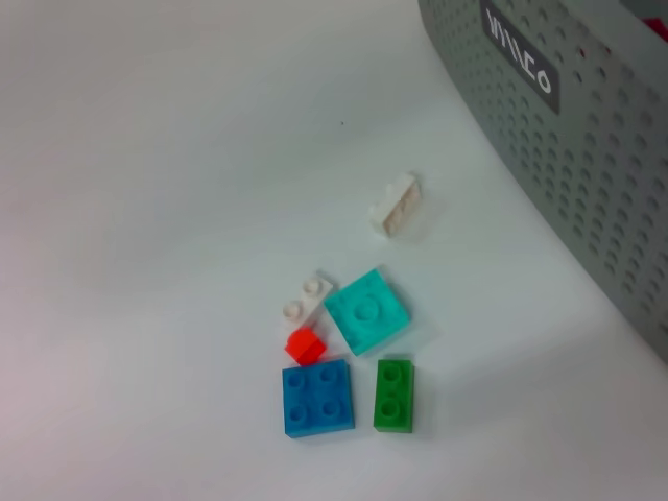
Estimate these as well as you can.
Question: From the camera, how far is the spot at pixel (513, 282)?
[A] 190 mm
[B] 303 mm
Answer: B

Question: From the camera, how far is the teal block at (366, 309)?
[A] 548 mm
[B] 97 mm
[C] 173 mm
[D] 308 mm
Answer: D

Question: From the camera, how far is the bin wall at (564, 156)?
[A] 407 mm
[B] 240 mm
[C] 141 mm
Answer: B

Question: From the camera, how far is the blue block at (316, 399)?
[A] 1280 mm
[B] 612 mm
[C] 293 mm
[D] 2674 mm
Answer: C

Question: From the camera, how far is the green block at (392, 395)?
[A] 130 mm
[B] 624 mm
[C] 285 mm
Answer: C

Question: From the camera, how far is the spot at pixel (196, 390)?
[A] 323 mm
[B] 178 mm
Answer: A

